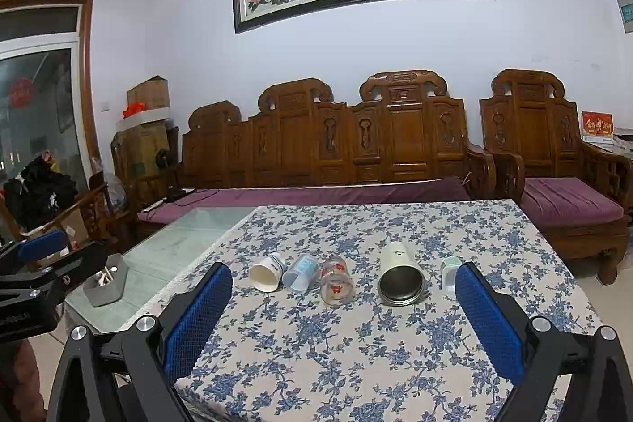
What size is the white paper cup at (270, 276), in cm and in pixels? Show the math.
Real size ≈ 7.0 cm
Edge pixels: (259, 261), (278, 288)
Apparent size = √((278 − 259)² + (288 − 261)²) = 33 px
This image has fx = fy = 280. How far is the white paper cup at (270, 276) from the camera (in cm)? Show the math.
Depth = focal length × real size / apparent size = 280 × 7.0 / 33 = 59.4 cm
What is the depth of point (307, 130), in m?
1.713
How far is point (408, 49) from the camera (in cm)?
147.0
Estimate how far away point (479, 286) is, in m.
0.092
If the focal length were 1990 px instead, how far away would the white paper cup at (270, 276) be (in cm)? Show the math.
Depth = focal length × real size / apparent size = 1990 × 7.0 / 33 = 422.1 cm
